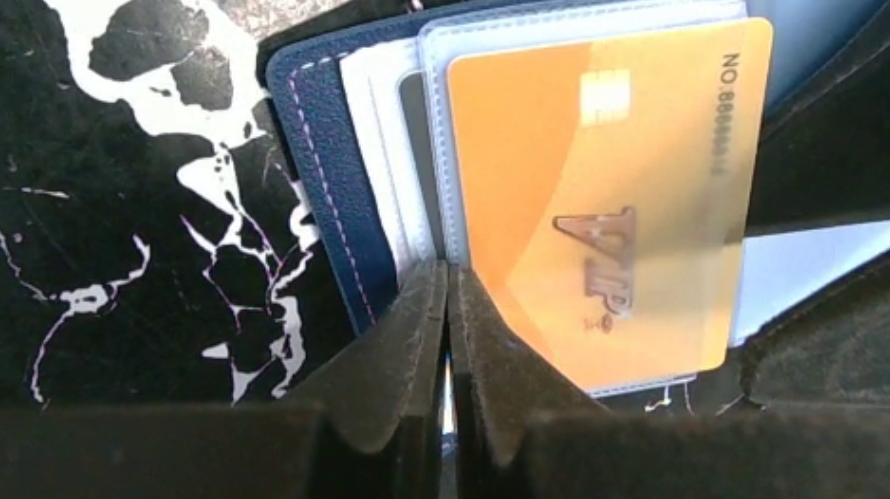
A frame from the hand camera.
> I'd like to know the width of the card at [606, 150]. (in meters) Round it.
0.05m.
